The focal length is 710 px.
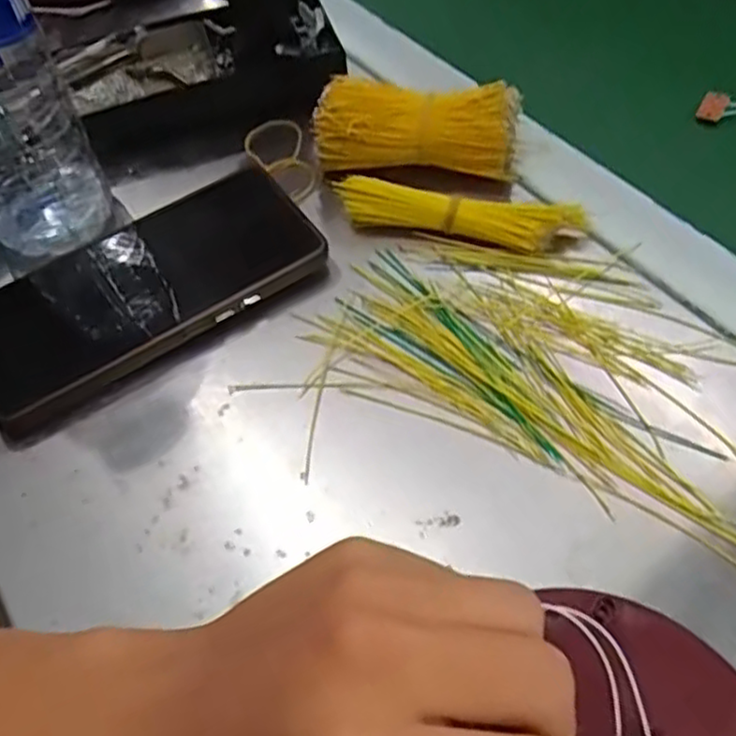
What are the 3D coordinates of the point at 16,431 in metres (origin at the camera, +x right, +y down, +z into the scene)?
(-0.150, 0.027, 0.304)

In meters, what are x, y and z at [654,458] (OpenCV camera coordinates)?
(0.110, 0.035, 0.274)

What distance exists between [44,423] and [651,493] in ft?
0.81

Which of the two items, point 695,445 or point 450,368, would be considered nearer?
point 695,445

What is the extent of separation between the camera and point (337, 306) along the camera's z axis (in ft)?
1.08

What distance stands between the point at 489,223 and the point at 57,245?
21.7cm

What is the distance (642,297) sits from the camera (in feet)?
1.04

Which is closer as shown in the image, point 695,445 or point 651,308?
point 695,445

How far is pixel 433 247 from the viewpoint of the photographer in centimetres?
34.0

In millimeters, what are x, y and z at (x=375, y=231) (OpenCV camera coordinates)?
(3, -68, 355)

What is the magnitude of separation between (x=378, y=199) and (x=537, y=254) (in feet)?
0.26

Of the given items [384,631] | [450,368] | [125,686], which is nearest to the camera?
[384,631]

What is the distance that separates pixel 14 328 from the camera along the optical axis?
428mm

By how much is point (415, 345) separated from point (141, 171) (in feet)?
0.70

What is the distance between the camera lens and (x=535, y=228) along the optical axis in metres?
0.33

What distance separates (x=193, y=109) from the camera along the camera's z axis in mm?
401

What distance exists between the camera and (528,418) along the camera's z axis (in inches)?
11.19

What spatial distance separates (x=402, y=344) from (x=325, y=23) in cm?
22.9

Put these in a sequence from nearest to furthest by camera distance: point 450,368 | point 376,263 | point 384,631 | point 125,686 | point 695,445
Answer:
point 384,631, point 125,686, point 695,445, point 450,368, point 376,263

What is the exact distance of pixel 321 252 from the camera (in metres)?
0.33

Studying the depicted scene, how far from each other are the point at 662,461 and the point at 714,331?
0.07m

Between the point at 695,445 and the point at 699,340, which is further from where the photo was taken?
the point at 699,340

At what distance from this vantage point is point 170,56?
0.43m
